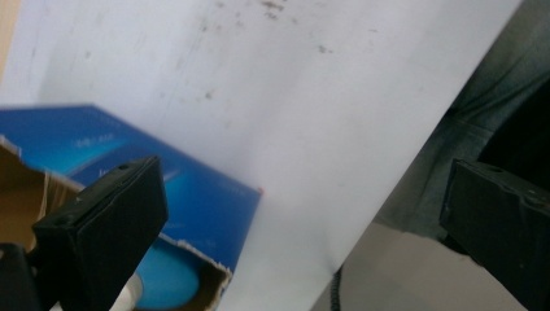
Compared with the point at (278, 248), is the point at (90, 174) farther from the camera? Write 1 for yes and 0 for no. 0
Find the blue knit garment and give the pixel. The camera can't see the blue knit garment from here.
How far does the camera sit from the blue carton at pixel (193, 200)? Tell me briefly. Its depth is about 27.1 cm.
